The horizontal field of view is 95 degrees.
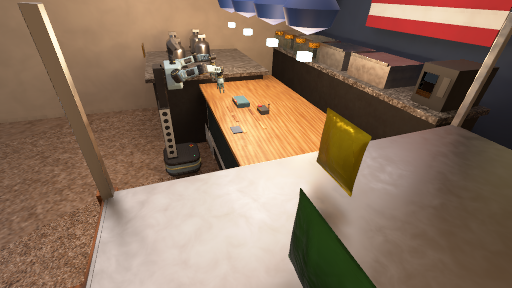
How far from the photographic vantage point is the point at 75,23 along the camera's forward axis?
12.016 feet

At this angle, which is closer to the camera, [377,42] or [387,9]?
[387,9]

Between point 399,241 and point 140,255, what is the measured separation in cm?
62.9

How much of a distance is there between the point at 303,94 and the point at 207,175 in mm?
2915

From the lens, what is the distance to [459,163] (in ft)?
2.94

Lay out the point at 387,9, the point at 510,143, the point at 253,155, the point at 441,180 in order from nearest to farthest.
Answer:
the point at 441,180 → the point at 253,155 → the point at 510,143 → the point at 387,9

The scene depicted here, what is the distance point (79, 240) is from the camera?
7.194 ft

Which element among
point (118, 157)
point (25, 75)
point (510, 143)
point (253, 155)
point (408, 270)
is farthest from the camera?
point (25, 75)

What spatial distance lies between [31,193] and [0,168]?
0.83m

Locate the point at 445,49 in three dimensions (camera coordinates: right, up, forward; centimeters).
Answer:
(201.6, 100.5, 252.8)

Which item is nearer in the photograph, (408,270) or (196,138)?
(408,270)

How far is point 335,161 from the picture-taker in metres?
0.67

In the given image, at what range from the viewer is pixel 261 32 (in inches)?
185.60

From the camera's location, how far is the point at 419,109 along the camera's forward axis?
182.0 centimetres

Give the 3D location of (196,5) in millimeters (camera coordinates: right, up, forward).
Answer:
(-1026, 2388, 4097)

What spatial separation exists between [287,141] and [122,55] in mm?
3621

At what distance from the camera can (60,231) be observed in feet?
7.44

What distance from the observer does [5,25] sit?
340.7 cm

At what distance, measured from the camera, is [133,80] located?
4.35 metres

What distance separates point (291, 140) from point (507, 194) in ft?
4.57

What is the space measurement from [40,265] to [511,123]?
13.990ft

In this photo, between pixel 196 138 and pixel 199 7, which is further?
pixel 199 7

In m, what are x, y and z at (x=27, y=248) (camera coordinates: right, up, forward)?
(-2.028, -0.928, 2.109)
